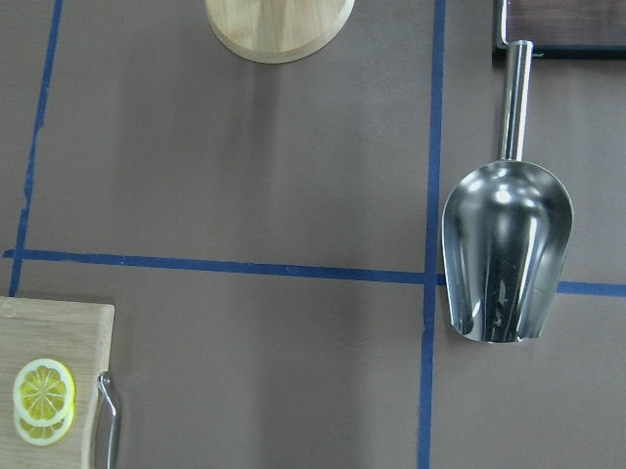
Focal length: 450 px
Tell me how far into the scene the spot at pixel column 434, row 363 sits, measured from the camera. 385 mm.
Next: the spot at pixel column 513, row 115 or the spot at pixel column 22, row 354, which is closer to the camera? The spot at pixel column 513, row 115.
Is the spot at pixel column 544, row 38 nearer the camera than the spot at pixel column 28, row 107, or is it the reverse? The spot at pixel column 544, row 38.
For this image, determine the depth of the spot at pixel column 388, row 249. 403 mm.
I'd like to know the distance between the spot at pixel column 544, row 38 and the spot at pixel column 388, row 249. 233 mm.
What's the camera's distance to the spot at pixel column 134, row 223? 440 mm.
